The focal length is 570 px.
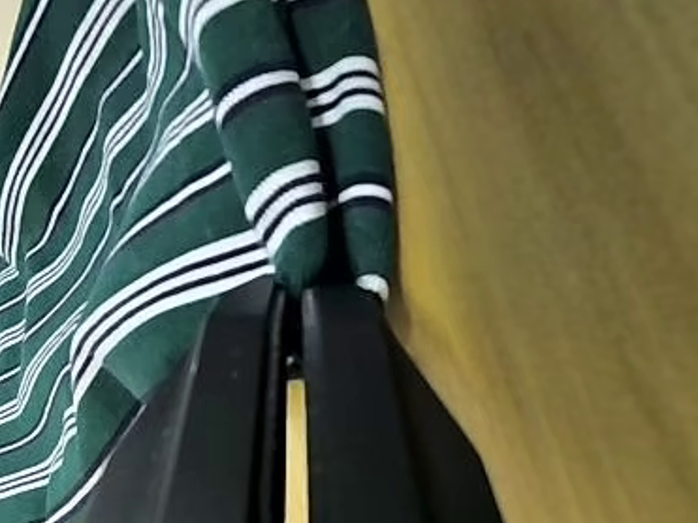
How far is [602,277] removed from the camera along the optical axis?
77mm

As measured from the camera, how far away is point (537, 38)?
83mm

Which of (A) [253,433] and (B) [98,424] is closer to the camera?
(A) [253,433]

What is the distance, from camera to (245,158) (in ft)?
0.314

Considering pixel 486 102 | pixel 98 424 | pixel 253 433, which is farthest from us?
pixel 98 424

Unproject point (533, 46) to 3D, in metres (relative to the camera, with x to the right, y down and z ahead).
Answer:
(0.026, -0.031, 0.084)

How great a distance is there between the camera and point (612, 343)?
0.076m

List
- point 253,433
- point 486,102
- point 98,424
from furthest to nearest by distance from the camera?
point 98,424 > point 486,102 > point 253,433

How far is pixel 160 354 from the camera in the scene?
112 mm

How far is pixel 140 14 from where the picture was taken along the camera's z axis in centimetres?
14.6

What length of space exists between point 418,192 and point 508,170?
0.58 inches

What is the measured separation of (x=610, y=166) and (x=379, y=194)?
3.3 centimetres

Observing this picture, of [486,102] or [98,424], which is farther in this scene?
[98,424]

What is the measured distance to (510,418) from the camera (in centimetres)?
8.5

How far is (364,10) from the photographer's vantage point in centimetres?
10.0

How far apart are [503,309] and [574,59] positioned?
1.40 inches

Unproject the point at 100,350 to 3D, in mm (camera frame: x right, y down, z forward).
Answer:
(-56, 20, 124)

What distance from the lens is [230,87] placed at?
9.8cm

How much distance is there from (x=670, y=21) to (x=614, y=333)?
1.51 inches

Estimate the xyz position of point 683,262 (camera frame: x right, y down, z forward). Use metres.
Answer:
(0.038, 0.000, 0.071)

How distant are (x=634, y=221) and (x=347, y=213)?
0.131ft

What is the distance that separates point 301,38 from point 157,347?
67 millimetres
